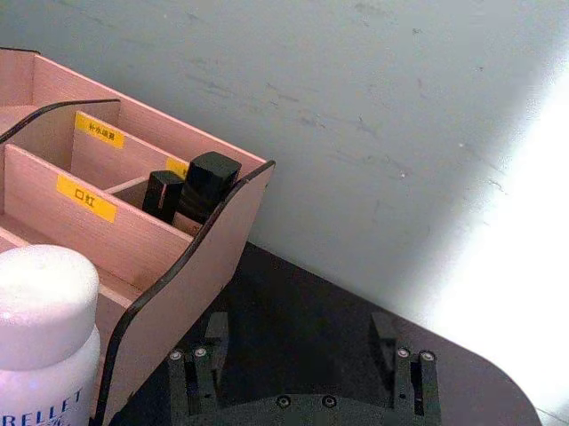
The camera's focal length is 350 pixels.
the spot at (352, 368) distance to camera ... 12.5 inches
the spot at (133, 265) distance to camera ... 9.8 inches
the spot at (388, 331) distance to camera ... 5.8 inches
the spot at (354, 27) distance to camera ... 13.4 inches
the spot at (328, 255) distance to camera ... 17.2 inches
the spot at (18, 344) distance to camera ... 4.1 inches
